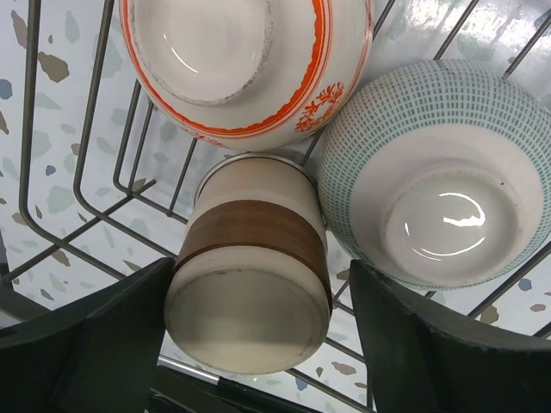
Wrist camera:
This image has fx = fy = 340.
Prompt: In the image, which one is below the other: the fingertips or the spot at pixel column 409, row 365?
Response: the spot at pixel column 409, row 365

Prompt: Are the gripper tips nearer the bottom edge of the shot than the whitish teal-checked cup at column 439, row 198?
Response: yes

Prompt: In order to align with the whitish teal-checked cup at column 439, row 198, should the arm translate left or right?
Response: right

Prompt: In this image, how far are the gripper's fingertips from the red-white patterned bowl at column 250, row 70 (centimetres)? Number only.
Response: 8.0

